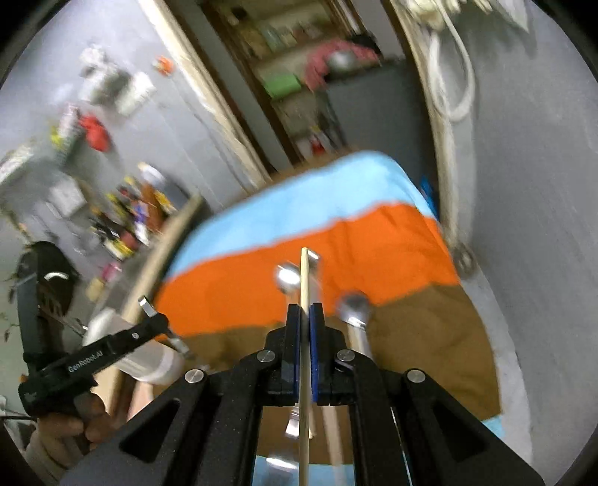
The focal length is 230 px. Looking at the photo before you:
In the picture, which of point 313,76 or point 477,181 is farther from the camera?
point 313,76

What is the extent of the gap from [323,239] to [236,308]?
0.15 m

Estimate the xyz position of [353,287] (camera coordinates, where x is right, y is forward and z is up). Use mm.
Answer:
(58, 249, -39)

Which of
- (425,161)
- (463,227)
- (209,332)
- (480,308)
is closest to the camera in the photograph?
(209,332)

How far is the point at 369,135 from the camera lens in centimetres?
98.2

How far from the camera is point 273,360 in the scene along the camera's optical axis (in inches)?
3.05

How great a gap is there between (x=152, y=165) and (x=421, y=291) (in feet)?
3.09

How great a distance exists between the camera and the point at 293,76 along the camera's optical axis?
1.38 m

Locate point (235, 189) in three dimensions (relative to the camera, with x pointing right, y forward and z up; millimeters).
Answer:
(-242, 808, 231)

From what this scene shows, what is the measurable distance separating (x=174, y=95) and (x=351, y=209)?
69.9cm

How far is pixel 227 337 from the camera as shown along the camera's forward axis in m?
0.28

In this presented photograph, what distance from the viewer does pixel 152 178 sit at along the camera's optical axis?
0.68 metres

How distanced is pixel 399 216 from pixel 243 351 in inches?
10.33

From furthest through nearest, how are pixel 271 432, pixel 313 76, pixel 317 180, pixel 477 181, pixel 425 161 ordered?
pixel 313 76, pixel 425 161, pixel 477 181, pixel 317 180, pixel 271 432

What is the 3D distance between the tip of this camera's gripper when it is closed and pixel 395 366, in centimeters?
10.7

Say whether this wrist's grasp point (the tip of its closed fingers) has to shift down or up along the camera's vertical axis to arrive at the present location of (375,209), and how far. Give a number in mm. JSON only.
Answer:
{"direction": "up", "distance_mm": 97}

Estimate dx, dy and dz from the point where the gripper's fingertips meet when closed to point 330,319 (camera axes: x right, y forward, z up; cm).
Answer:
(3.0, 10.2, -3.4)

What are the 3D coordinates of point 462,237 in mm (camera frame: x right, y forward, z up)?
(813, 948, 75)

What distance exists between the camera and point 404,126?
0.94 metres

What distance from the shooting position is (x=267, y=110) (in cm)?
163.0

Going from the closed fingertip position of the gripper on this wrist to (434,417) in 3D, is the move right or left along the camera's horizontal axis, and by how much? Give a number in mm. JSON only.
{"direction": "right", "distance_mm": 37}

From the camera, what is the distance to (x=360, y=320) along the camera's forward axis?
0.21 m

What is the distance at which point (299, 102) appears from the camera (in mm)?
1616

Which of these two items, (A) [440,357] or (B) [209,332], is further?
(B) [209,332]

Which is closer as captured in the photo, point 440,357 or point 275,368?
point 275,368

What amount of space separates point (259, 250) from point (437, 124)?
76.9 cm

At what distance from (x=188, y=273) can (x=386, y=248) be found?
14.07 inches
